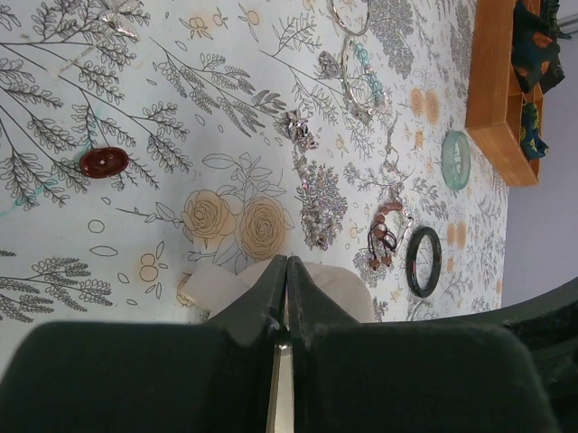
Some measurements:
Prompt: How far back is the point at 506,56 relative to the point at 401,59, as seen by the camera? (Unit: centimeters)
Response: It's 11.8cm deeper.

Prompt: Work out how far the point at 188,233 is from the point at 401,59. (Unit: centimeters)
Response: The distance is about 28.4cm.

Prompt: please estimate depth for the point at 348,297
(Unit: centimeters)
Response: Its depth is about 19.5cm.

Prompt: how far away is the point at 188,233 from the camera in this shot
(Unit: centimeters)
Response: I'd say 18.1cm.

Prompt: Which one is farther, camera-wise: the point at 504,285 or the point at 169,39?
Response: The point at 504,285 is the farther one.

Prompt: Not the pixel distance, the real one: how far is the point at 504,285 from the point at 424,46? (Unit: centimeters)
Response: Straight line: 52.4cm.

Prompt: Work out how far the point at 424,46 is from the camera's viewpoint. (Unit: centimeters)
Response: I'd say 38.3cm.

